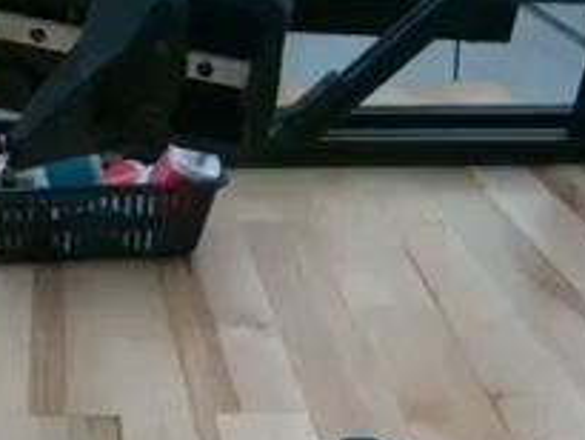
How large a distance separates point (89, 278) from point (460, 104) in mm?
359

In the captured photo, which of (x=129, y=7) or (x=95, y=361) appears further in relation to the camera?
(x=95, y=361)

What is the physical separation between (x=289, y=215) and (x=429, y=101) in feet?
0.74

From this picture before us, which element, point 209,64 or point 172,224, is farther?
point 172,224

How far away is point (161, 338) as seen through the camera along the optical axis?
0.47 m

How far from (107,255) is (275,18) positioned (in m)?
0.26

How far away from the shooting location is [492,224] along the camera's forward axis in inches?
25.01

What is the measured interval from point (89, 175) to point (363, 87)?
0.23m

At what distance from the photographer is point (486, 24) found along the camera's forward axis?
92.7 cm

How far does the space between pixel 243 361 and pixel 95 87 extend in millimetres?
216

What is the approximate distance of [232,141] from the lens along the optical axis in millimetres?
331

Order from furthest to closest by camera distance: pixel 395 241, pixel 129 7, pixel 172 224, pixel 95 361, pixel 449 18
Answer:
pixel 449 18 > pixel 395 241 > pixel 172 224 > pixel 95 361 > pixel 129 7

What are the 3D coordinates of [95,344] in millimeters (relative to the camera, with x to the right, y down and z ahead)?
(-100, 63, 463)

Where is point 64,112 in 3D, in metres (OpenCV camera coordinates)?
(-0.068, -0.032, 0.271)

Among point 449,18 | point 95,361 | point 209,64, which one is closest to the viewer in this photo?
point 209,64

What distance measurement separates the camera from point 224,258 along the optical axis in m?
0.56

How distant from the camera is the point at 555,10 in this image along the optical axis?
101.0 cm

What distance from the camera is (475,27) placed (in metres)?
0.93

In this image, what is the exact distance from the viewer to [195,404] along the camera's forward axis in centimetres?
43.0

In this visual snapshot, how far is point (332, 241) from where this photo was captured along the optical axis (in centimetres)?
59.2

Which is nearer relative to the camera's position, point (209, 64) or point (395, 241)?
point (209, 64)

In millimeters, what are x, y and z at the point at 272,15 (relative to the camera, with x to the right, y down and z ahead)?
(-8, -65, 312)

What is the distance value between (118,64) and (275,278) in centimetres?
26.8
